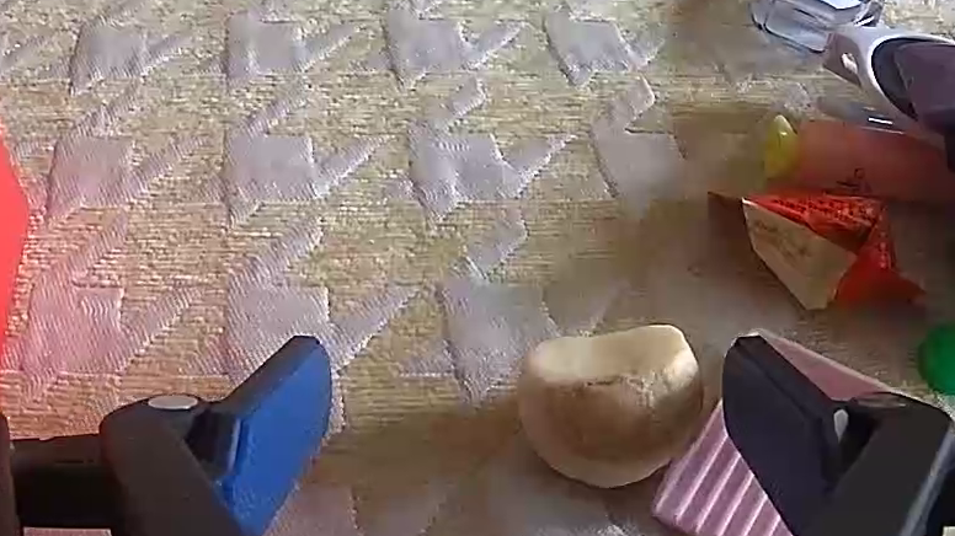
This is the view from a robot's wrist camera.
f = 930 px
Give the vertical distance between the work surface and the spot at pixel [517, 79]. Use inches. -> Its height is 0.0 inches.
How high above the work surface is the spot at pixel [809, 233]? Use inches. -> It's 0.7 inches up.
